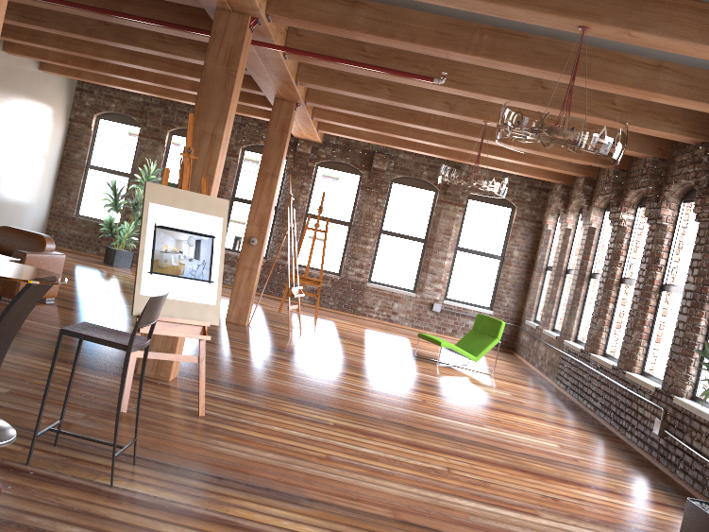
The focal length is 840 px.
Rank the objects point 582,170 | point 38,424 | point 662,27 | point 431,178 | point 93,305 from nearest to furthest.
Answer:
point 38,424
point 662,27
point 93,305
point 582,170
point 431,178

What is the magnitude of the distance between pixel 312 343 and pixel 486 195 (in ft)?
9.87

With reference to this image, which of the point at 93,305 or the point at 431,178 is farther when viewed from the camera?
the point at 431,178

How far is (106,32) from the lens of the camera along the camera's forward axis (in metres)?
9.67

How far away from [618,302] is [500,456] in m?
4.66

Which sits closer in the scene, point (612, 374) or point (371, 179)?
point (612, 374)

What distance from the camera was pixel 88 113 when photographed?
629 inches

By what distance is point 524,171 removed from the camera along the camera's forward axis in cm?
1404

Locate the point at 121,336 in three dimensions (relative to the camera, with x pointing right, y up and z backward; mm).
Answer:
(-1249, -379, -4429)

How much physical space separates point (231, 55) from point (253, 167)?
9495mm

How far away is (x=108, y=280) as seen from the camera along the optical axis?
12.8 m

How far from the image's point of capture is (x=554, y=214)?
1543 centimetres

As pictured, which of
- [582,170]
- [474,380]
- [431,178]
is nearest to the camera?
[474,380]

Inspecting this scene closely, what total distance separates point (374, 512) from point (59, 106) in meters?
12.7

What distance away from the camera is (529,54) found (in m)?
6.72

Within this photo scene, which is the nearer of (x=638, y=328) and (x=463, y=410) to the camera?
(x=463, y=410)

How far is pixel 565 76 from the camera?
22.2 feet

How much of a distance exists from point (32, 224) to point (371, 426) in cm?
1064

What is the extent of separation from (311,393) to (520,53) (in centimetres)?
351

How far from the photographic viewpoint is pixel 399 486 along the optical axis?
5457 mm

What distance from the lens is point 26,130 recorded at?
14.2 metres

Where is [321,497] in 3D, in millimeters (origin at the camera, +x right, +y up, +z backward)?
(-193, -1329, -4849)

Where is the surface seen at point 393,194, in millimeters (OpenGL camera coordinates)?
(741, 1387, -16174)
